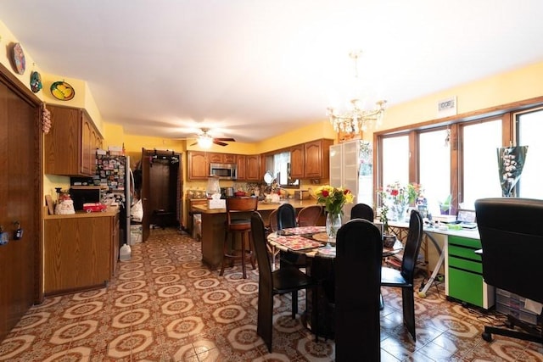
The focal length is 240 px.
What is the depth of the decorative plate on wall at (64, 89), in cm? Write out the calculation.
Edges: (49, 91), (75, 91)
Physical span ≈ 29.3 cm
Span in the image = 75 − 49 = 26 px
Depth = focal length × physical span / span in the image = 240 × 29.3 / 26 = 270.5 cm
